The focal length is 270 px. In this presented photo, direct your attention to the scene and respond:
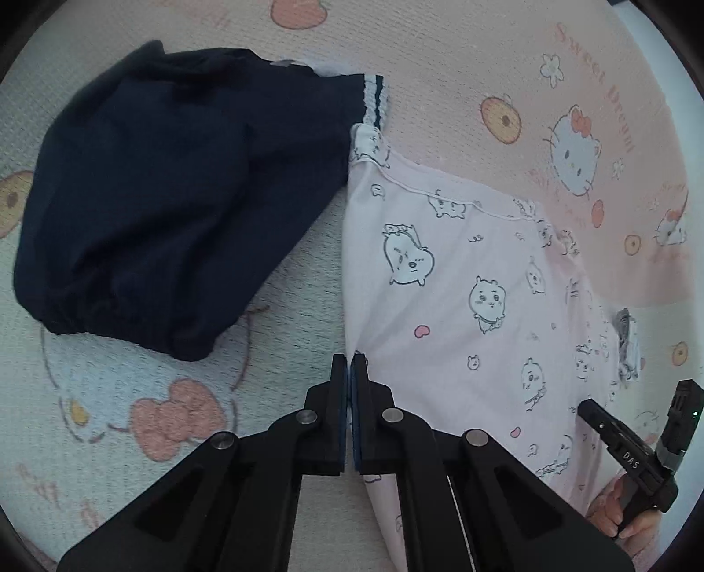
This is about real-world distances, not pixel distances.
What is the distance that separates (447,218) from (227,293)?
0.156 meters

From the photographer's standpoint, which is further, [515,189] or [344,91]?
[515,189]

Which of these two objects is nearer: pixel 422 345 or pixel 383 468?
pixel 383 468

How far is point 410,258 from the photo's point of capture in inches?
6.17

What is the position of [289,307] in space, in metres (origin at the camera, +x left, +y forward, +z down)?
(0.025, 0.121, 0.008)

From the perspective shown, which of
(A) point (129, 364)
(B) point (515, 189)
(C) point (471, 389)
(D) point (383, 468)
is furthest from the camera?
(B) point (515, 189)

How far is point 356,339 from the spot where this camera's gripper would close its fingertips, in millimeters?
14

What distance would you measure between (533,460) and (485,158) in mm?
278

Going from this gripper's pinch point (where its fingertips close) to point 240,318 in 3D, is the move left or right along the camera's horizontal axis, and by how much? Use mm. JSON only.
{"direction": "left", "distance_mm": 45}

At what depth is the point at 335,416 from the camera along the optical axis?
0.253ft

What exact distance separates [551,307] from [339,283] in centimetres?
21.0

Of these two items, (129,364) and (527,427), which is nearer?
(129,364)

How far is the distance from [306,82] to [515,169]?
0.246 meters

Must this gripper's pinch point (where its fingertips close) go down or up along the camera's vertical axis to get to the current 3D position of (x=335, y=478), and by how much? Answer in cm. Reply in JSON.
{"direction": "down", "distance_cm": 5.2}

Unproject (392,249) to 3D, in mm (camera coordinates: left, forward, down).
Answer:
(-28, 154, -23)

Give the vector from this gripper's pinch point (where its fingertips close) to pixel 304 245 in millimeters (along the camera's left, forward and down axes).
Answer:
(20, 3, -57)

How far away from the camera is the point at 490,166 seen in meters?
0.226

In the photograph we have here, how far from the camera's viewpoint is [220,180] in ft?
0.314

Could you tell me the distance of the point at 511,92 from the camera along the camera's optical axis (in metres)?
0.212

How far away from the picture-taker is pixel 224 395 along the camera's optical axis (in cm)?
9.9

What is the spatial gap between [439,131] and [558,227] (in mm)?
204

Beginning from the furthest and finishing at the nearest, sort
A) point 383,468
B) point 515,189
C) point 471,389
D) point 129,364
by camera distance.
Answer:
point 515,189 → point 471,389 → point 129,364 → point 383,468

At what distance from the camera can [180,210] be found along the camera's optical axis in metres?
0.085

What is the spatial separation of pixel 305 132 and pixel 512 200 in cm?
21.7

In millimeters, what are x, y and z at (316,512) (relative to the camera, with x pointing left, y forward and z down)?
(13, 93, 102)

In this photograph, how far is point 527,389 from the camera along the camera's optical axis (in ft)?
0.510

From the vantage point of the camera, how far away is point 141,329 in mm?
81
